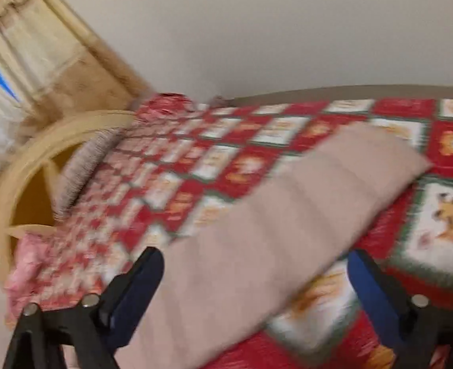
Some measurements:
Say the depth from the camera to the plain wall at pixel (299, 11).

84.4cm

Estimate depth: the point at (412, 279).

13.8cm

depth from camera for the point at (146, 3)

130.9cm

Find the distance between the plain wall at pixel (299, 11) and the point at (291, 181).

98.2cm

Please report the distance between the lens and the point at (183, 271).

28.8cm

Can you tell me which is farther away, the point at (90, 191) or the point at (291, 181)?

the point at (90, 191)

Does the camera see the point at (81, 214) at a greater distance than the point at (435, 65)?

yep

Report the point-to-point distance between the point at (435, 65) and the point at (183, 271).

111.0cm

